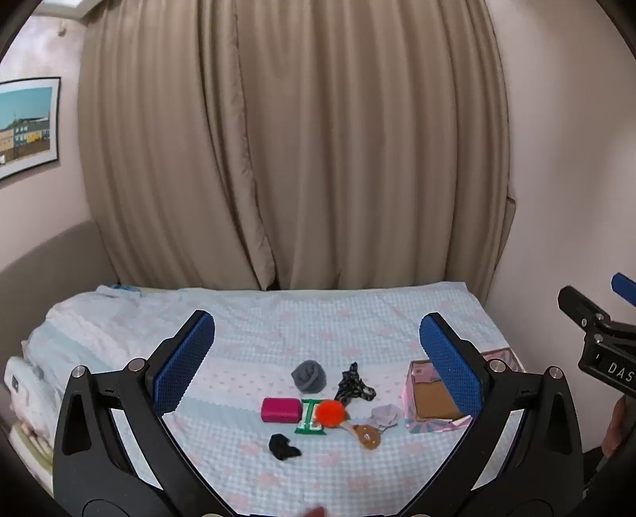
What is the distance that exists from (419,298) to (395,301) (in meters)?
0.107

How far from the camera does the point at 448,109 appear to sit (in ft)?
2.283

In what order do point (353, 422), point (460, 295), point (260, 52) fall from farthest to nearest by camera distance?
point (460, 295), point (260, 52), point (353, 422)

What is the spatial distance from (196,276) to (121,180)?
0.633m

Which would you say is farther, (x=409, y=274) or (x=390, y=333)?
(x=409, y=274)

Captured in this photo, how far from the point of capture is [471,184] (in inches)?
32.32

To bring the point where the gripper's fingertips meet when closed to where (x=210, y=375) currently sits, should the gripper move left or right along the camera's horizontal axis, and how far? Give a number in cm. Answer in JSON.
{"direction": "left", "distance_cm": 36.7}

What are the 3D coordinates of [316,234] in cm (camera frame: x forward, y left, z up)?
(96.2, 0.2, 5.1)

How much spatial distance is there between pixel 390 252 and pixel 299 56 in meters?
0.858

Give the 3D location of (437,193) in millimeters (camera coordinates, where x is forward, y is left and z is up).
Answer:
(862, -472, 212)

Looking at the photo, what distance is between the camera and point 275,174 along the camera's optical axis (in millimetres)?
922

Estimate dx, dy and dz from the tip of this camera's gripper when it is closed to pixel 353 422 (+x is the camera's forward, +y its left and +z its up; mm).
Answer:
(390, -98, -432)

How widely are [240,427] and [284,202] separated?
81.5 centimetres

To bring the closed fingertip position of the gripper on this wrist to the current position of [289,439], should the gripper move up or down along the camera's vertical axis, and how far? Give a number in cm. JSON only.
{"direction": "down", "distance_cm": 46.2}

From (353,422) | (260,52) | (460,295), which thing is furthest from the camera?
(460,295)

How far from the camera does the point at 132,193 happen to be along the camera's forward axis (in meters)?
0.915

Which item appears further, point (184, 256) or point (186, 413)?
point (184, 256)

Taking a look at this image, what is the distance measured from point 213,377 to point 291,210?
0.696 metres

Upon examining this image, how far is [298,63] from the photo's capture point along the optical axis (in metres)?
0.708

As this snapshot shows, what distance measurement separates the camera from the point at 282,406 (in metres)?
0.548

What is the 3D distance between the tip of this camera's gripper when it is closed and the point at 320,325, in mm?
825

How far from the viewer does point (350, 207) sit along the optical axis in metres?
0.936

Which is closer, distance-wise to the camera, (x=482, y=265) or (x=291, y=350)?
(x=291, y=350)

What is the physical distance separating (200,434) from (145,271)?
3.119 ft

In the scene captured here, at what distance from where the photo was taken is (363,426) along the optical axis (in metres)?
0.486

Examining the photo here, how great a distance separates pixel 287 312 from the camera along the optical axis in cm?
96.3

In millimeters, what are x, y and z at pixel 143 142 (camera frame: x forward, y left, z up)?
(844, 805, 483)
